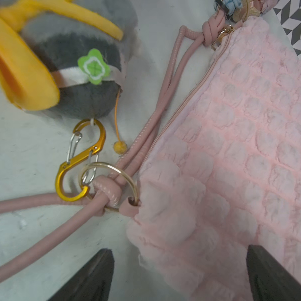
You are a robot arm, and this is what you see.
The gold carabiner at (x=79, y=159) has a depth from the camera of 11.4 cm.
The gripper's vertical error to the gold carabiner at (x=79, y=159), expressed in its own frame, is 3.4 cm up.
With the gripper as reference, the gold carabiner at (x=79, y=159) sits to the left.
